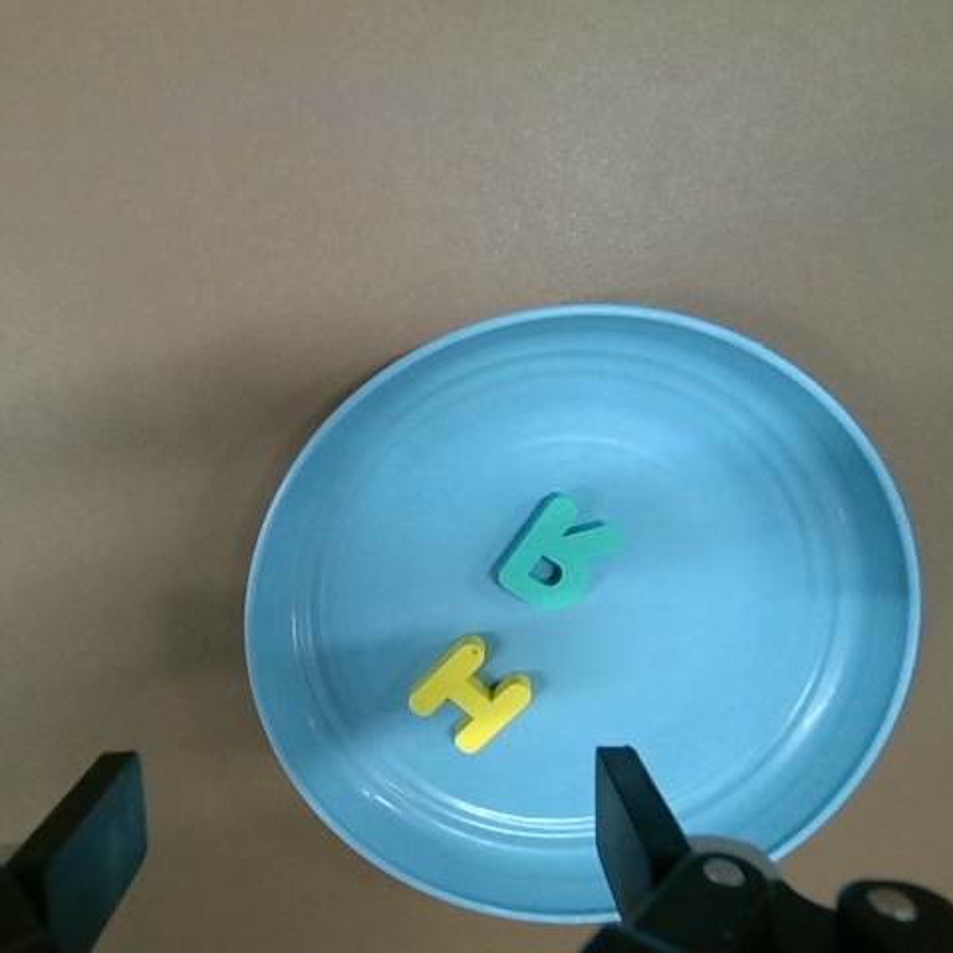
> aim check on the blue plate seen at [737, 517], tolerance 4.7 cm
no
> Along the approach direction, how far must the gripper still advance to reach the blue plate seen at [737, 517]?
2.9 in
